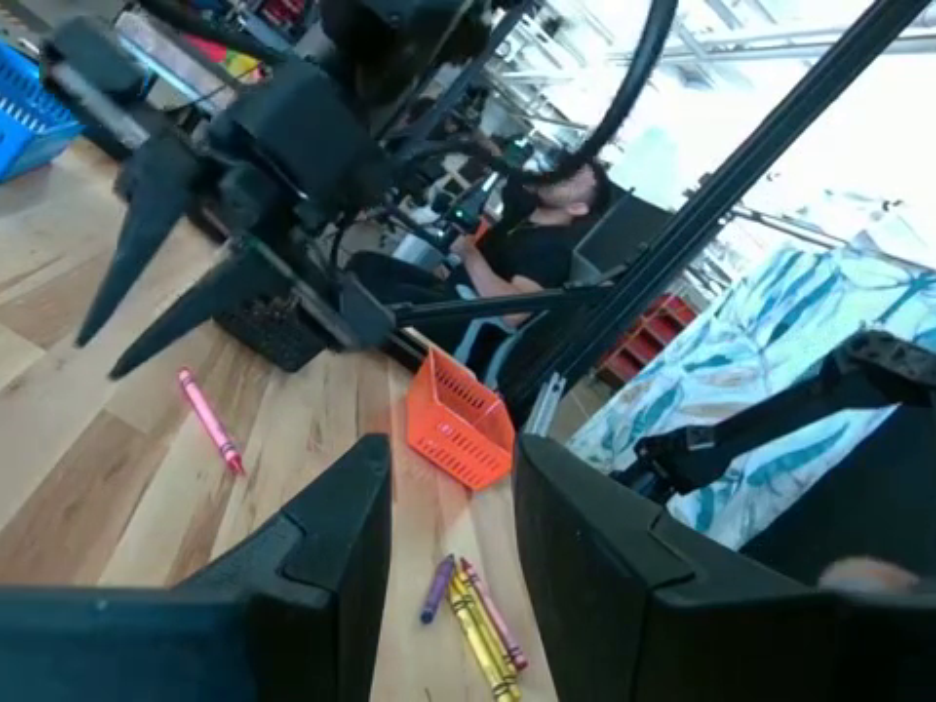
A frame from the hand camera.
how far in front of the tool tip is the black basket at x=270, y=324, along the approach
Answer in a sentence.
Moving straight along its axis, the tool tip reaches the level of the black basket at x=270, y=324 after 41.4 cm.
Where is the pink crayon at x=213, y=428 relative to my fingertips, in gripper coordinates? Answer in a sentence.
It's 13.7 cm to the left, 13.2 cm down and 27.9 cm forward.
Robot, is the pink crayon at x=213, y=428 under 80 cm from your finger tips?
yes
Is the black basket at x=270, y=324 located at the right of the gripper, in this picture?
no
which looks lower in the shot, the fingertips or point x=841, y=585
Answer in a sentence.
Point x=841, y=585 is lower in the shot.
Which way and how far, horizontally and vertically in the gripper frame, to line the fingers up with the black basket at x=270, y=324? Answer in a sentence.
The gripper should go 12.4 cm to the left and 10.2 cm down.
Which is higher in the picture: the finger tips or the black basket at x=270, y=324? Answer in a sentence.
In the picture, the black basket at x=270, y=324 appears higher than the finger tips.
